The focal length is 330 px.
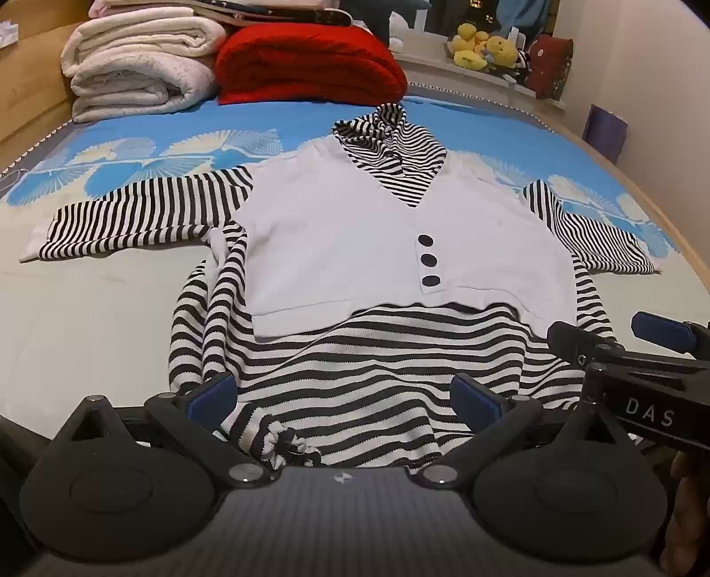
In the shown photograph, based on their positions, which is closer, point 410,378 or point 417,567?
point 417,567

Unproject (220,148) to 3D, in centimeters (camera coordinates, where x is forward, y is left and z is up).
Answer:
(58.6, 26.0, 30.4)

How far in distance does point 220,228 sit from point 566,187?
79.7 cm

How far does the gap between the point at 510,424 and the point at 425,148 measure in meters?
0.641

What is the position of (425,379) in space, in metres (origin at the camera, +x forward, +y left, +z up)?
(0.277, -0.068, -0.072)

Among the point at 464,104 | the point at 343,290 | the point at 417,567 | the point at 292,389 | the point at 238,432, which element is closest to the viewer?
the point at 417,567

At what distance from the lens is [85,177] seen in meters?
0.496

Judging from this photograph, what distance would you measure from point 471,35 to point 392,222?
149.3 cm

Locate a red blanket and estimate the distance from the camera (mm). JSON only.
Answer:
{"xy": [306, 62], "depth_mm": 751}

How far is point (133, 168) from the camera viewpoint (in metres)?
0.516

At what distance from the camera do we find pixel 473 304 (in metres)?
0.332

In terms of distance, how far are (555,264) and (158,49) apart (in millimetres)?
1170

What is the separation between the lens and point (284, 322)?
11.95 inches

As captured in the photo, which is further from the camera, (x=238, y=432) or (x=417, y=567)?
(x=238, y=432)

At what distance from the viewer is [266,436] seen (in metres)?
0.205

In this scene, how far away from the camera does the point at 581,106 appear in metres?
1.072

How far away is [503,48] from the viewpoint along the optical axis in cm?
110.0

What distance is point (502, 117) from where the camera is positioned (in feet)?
3.461
